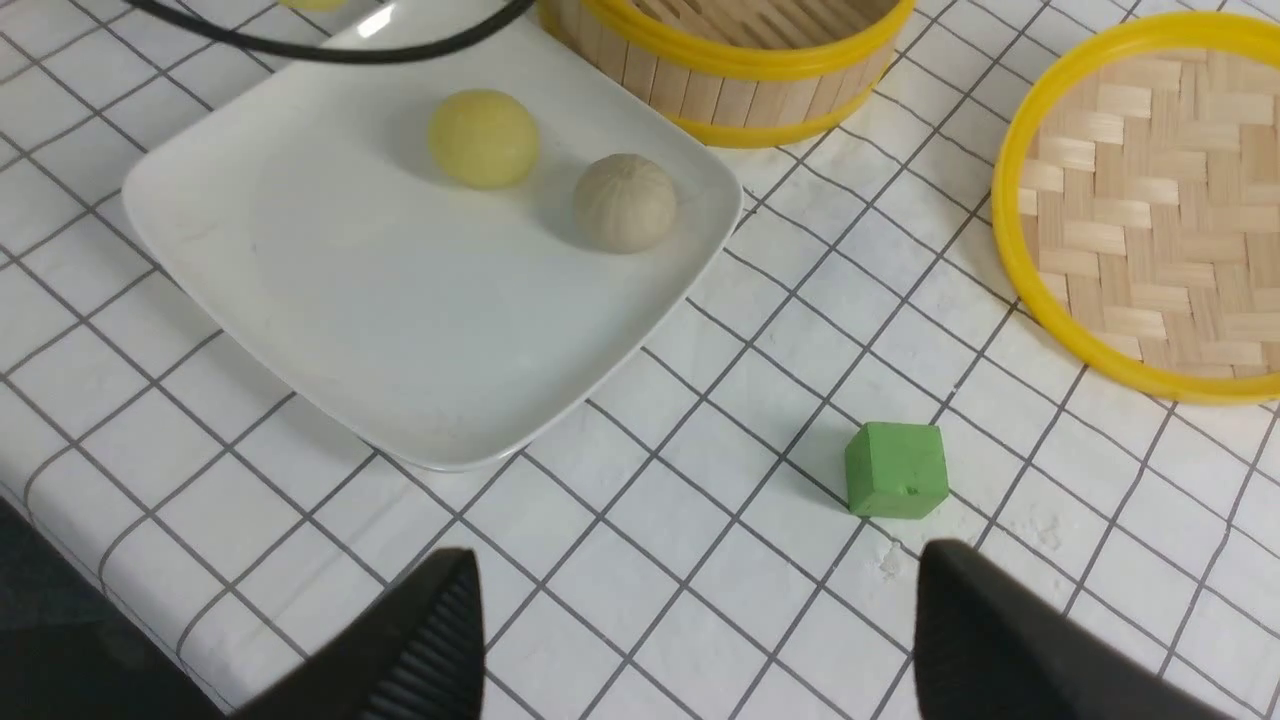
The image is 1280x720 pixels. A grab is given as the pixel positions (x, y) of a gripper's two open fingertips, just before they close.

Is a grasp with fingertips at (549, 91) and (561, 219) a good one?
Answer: No

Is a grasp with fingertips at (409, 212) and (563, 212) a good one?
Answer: No

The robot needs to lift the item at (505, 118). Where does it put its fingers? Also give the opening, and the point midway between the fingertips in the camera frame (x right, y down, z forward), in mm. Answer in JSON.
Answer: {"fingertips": [[409, 154], [557, 153]], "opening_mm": 75, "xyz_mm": [-80, -111, 468]}

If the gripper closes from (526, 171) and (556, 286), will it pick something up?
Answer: No

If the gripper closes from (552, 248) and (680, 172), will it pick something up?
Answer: Yes

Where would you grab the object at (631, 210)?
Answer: [[551, 203], [693, 229]]

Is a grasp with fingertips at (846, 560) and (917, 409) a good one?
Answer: Yes

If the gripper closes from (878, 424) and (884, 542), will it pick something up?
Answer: Yes

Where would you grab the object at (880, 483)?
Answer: [[870, 565], [893, 405]]

